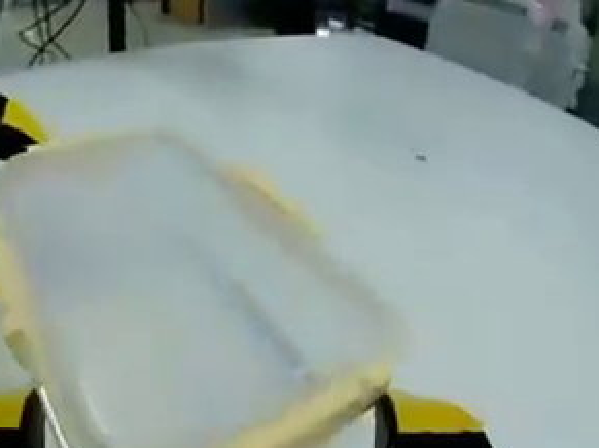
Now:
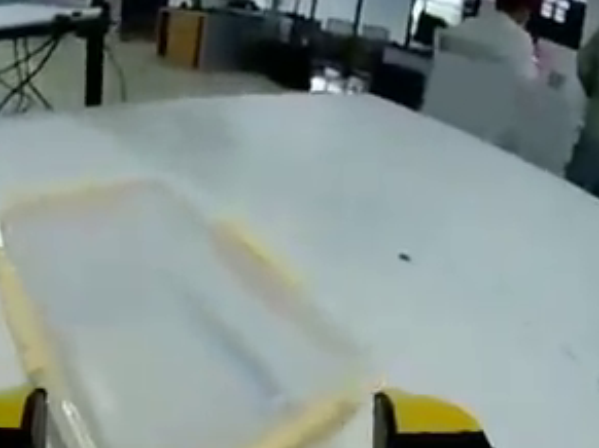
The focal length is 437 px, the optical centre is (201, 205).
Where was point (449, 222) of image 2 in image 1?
[459, 139]
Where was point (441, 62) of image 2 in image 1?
[444, 8]
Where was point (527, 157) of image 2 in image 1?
[531, 95]
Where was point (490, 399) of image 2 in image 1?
[507, 268]
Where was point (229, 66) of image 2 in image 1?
[234, 21]
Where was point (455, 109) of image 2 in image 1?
[460, 51]
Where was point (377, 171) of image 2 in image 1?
[391, 98]
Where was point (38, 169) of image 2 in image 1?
[85, 104]
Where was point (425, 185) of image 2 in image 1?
[434, 110]
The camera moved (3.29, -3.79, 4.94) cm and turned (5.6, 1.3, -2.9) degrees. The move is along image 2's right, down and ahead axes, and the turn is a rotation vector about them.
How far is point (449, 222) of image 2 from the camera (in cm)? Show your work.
Match in image 1: (459, 139)
Lens distortion: too large to triangulate
Depth by eye ≈ 41.5 cm
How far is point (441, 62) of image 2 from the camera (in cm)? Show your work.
Match in image 1: (444, 8)
Lens distortion: too large to triangulate
Depth by eye ≈ 109.1 cm
